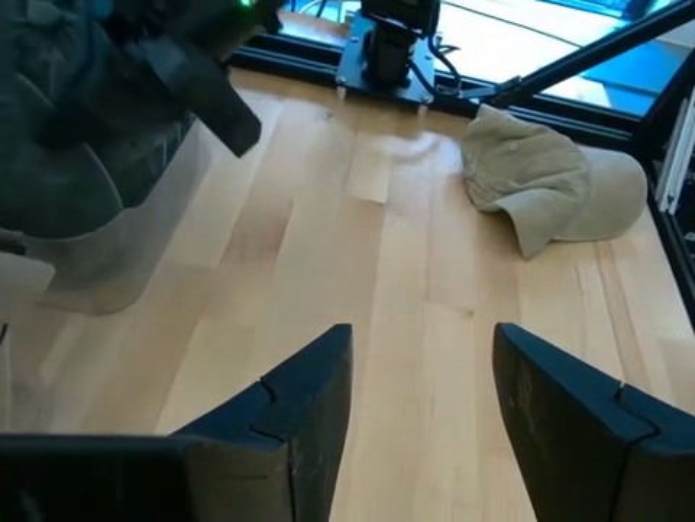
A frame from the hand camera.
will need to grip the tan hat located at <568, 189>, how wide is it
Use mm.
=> Roughly 200 mm.
